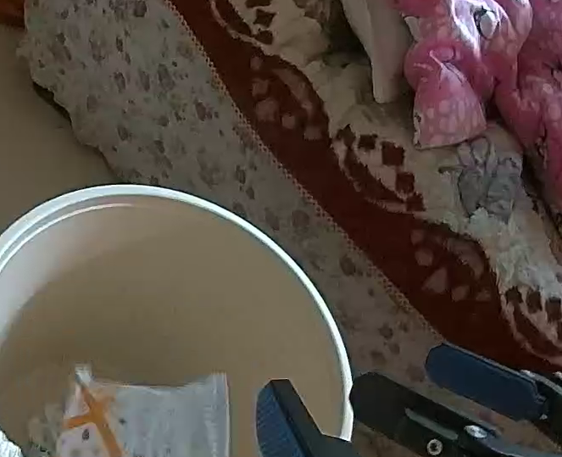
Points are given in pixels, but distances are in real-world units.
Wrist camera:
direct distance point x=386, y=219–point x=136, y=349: 11.8 inches
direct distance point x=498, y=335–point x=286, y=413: 20.3 inches
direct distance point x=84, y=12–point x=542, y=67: 27.2 inches
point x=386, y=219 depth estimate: 22.4 inches
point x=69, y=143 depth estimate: 34.4 inches
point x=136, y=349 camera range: 19.3 inches
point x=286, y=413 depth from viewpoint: 4.1 inches
